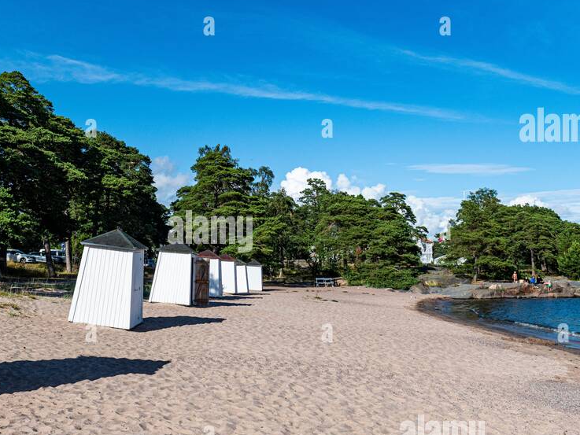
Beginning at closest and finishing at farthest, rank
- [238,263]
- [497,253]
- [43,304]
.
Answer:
1. [43,304]
2. [238,263]
3. [497,253]

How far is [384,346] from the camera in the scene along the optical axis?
14969 mm

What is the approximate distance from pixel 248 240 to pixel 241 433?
3739 cm

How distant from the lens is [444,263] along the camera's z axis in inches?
2993

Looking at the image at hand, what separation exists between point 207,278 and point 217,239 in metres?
21.2

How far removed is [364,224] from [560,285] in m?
23.8

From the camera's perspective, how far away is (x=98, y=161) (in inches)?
1398

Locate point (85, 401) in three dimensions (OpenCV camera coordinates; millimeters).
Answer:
(-3059, 2756, 6617)

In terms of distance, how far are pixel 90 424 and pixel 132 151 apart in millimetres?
41743

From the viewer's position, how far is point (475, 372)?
12725 mm

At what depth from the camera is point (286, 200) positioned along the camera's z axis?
70.2m

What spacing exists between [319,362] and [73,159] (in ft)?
94.5

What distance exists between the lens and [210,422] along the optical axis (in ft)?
20.9

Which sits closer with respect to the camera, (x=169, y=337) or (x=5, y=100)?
(x=169, y=337)

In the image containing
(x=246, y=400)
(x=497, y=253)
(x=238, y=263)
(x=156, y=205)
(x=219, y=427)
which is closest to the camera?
(x=219, y=427)

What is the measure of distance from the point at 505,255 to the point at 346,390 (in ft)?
221

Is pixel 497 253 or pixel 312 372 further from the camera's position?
pixel 497 253

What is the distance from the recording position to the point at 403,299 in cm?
4405

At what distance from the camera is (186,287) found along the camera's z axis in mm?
22202

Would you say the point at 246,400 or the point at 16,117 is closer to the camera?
the point at 246,400

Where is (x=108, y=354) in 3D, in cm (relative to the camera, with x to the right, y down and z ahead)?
(-408, 309, 1016)

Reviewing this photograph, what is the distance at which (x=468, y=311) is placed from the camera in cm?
3751

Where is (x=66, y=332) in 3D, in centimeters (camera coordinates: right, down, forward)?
(-612, 313, 1221)
